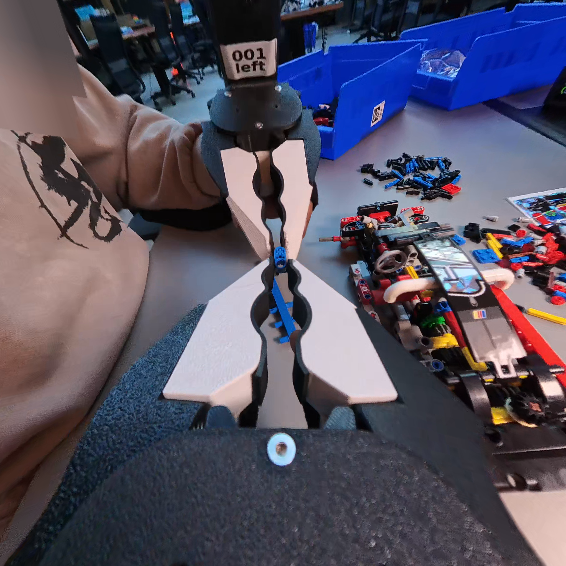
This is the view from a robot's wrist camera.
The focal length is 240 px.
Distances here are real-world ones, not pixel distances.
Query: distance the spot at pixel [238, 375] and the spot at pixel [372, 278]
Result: 0.179 meters.
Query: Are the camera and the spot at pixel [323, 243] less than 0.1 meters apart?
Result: No.
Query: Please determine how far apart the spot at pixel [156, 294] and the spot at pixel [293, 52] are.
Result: 3.191 meters.
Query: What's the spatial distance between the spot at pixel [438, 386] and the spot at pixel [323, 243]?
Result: 0.225 meters.
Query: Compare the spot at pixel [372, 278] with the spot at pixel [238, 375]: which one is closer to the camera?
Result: The spot at pixel [238, 375].
